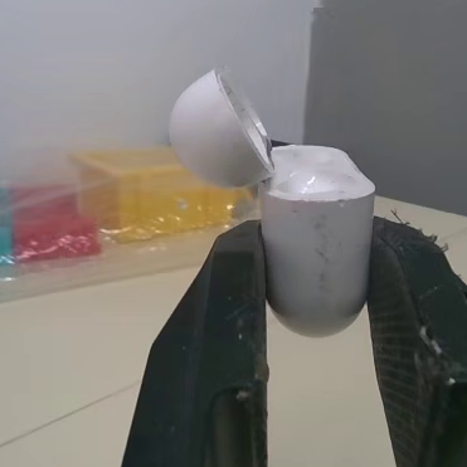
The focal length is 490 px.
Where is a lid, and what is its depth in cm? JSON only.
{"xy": [218, 136], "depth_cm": 7.8}
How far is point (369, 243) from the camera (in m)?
0.085
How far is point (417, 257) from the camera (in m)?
0.077
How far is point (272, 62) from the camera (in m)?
0.870
